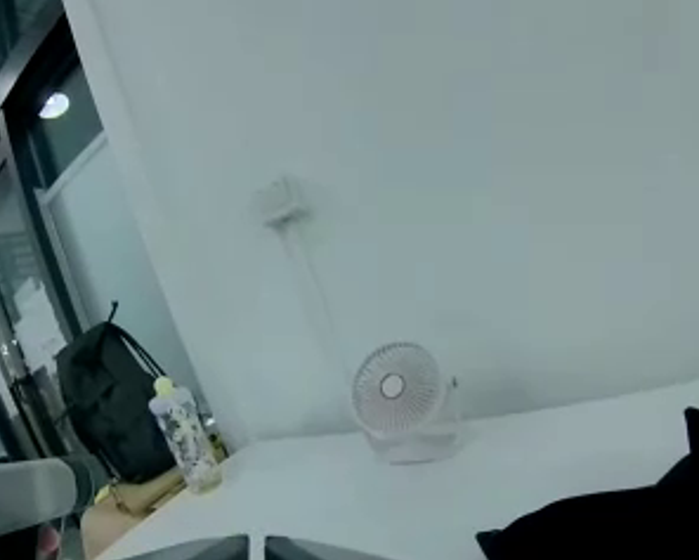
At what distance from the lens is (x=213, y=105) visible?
764 mm

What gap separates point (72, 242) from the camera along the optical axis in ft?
4.61

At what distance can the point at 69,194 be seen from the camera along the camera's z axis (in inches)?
54.43

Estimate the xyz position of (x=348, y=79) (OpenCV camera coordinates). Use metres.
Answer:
(0.010, -0.390, 0.689)

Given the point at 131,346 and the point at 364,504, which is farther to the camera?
the point at 131,346

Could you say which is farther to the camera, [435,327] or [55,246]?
[55,246]

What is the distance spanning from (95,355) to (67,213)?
1139 mm

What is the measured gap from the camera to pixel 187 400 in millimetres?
602

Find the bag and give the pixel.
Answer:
[690,549]

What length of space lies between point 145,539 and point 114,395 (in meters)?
0.35

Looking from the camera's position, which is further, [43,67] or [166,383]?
[43,67]

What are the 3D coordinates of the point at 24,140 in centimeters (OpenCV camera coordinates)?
(-165.5, -87.3, 143.0)

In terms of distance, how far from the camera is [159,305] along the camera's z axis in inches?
48.29

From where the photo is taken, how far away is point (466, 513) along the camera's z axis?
0.36 meters

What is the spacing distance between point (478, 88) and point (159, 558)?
29.86 inches

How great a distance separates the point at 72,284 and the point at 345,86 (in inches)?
60.86

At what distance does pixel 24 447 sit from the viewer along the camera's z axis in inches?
68.74

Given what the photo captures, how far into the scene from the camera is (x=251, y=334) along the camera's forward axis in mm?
804
